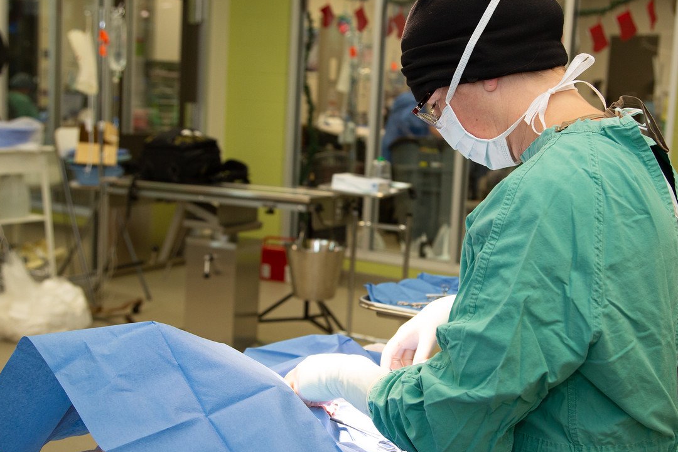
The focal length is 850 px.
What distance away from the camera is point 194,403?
118cm

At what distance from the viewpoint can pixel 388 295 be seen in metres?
2.39

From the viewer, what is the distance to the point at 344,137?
6.09 metres

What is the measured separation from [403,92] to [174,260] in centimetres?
209

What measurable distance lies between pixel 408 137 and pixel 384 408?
485 cm

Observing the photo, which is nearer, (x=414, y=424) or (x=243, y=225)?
(x=414, y=424)

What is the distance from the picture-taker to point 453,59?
1.17 m

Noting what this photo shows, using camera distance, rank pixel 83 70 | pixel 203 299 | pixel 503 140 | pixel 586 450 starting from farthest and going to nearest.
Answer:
1. pixel 83 70
2. pixel 203 299
3. pixel 503 140
4. pixel 586 450

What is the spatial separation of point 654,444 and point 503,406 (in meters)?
0.24

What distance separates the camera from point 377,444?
4.73 ft

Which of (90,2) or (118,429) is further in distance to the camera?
(90,2)

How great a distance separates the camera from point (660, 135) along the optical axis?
47.0 inches

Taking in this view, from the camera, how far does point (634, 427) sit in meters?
1.03

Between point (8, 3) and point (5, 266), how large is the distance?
163 cm

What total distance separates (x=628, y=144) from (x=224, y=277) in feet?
10.4

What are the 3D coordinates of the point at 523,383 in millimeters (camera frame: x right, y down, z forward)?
(205, 175, 940)

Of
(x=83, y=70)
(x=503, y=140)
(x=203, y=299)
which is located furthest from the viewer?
(x=83, y=70)

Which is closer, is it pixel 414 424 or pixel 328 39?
pixel 414 424

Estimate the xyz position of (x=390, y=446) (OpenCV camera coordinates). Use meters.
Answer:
(0.09, 0.37, 1.44)

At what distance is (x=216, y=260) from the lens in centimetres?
410

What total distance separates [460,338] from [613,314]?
0.59 feet

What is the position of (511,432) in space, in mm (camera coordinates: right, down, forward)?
(209, 251, 1024)

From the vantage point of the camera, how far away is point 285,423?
120 cm
